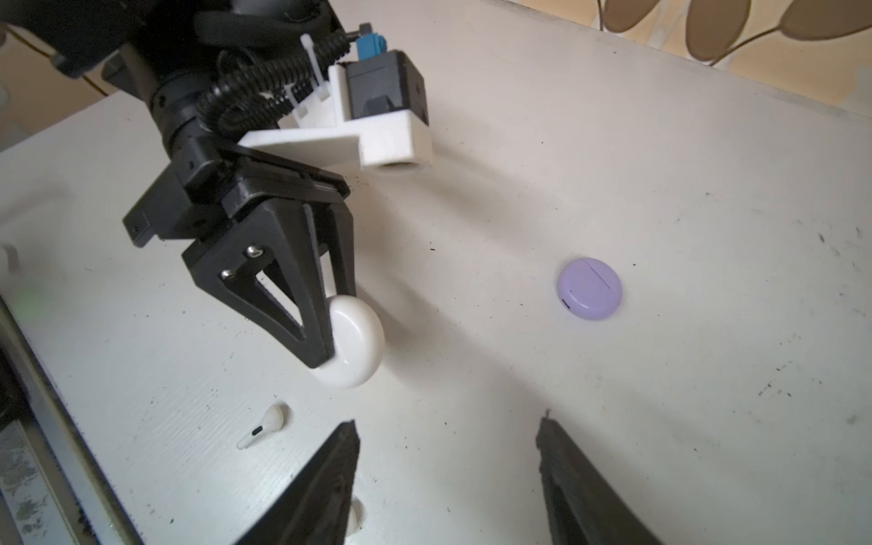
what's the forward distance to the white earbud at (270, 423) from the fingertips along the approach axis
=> 82 millimetres
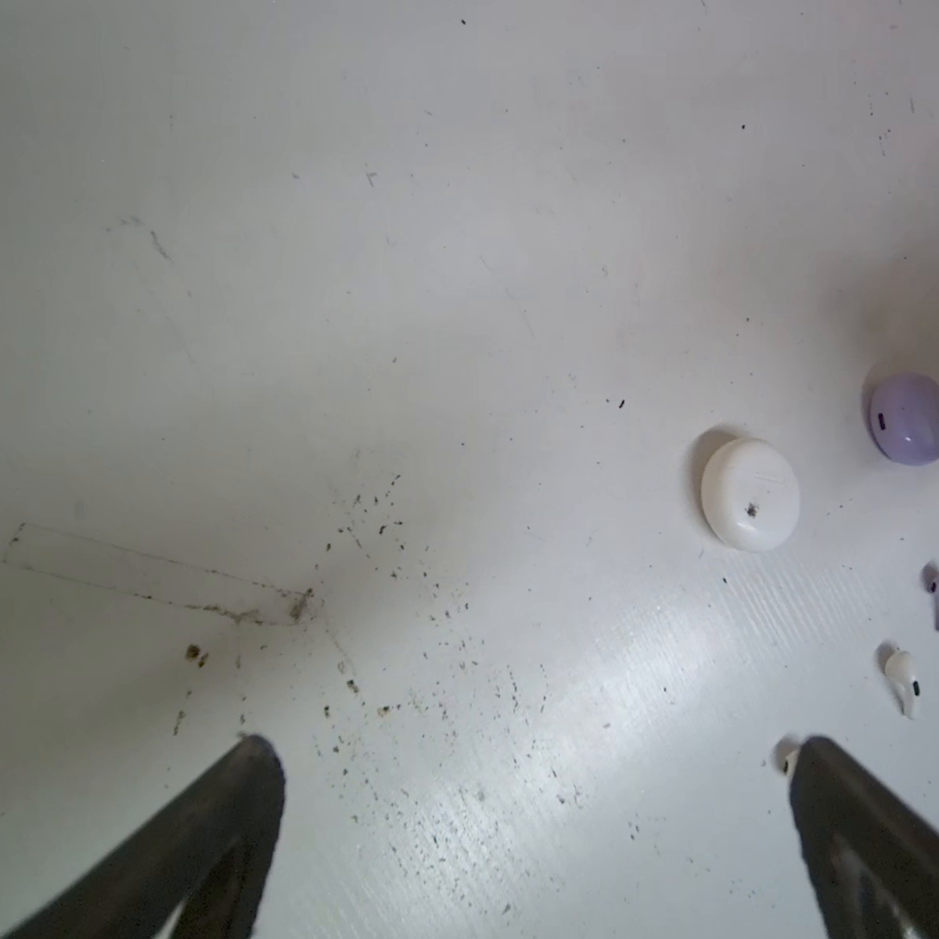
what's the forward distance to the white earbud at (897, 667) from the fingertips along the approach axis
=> 130 millimetres
